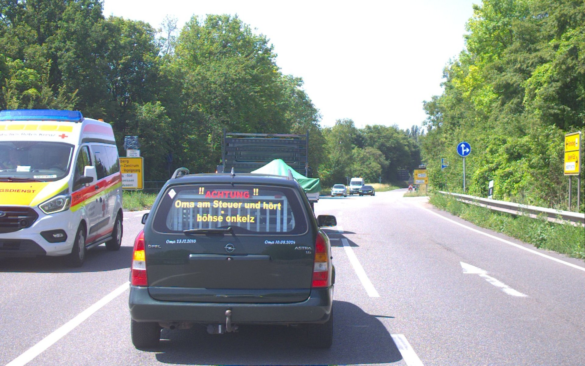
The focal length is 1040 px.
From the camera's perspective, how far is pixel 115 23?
233 ft

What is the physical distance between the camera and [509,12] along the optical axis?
51.7 metres

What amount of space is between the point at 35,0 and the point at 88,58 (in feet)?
27.6

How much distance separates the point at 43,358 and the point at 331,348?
2263 millimetres

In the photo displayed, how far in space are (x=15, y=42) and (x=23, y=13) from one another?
269cm

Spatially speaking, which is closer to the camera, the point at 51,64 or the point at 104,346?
the point at 104,346

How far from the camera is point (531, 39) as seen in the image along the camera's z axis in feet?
162

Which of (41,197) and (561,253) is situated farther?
(561,253)

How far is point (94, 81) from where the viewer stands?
66.8 metres

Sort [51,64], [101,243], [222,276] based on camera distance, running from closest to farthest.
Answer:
1. [222,276]
2. [101,243]
3. [51,64]

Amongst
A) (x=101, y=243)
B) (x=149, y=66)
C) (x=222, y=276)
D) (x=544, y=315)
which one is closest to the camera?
(x=222, y=276)

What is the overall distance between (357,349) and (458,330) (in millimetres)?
1694

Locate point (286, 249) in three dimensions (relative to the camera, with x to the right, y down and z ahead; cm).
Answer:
(-3, 52, 786)

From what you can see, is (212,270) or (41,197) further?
(41,197)

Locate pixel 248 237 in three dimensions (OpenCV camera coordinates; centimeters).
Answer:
(-32, 44, 792)

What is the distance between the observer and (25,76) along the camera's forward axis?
60144 mm

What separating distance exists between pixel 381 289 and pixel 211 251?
19.2 feet

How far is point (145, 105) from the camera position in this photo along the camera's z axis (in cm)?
7621

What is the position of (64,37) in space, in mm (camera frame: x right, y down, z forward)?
(-14560, -9050, 67289)

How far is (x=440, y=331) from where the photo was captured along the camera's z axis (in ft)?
32.5

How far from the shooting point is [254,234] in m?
8.34

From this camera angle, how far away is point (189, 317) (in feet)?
25.5

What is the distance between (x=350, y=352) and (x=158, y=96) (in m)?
69.1
